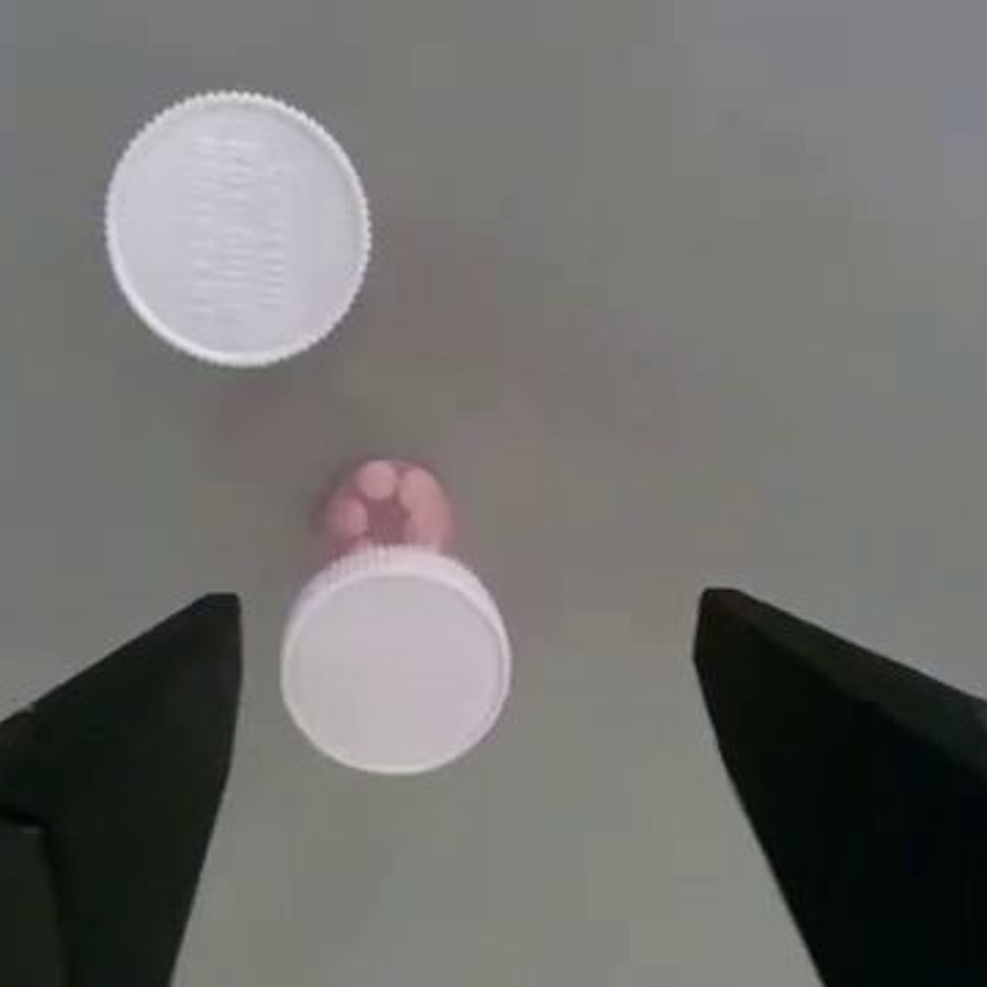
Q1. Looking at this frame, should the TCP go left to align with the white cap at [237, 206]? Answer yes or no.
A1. Yes

